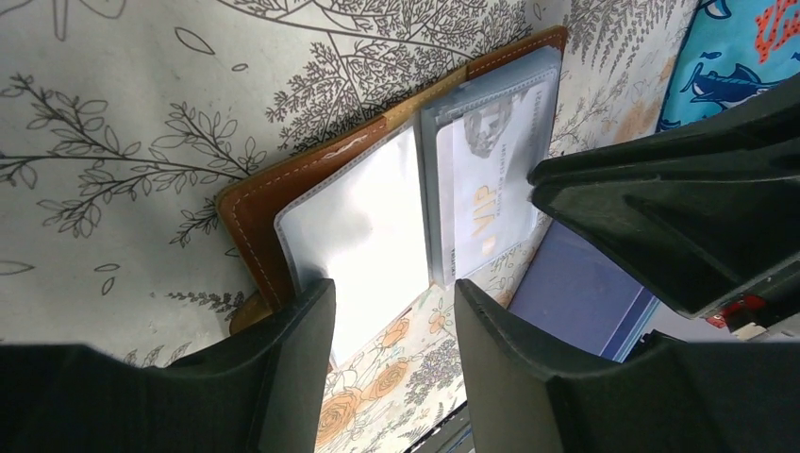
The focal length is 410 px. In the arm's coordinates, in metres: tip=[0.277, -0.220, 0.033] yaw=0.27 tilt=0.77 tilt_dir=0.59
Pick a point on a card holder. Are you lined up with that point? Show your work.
Card holder: at (251, 200)
Going straight down, the gripper lands at: (370, 261)
Offset right in the image ≈ -0.038 m
Offset up in the image ≈ 0.044 m
Image right, in the arm's axes = (cos(yaw), sin(yaw)) = (cos(0.27), sin(0.27)) = (0.964, 0.267)
Image up, in the arm's axes = (-sin(yaw), cos(yaw)) = (-0.267, 0.964)
Move = offset right * image right + offset up * image up = -0.038 * (0.964, 0.267) + 0.044 * (-0.267, 0.964) = (-0.048, 0.032) m
New position = tip + move = (0.277, -0.220) + (-0.048, 0.032) = (0.229, -0.188) m
Length of the move = sqrt((-0.048)^2 + 0.032^2) = 0.058 m
Lined up (within 0.02 m)? 0.058 >= 0.02, so no
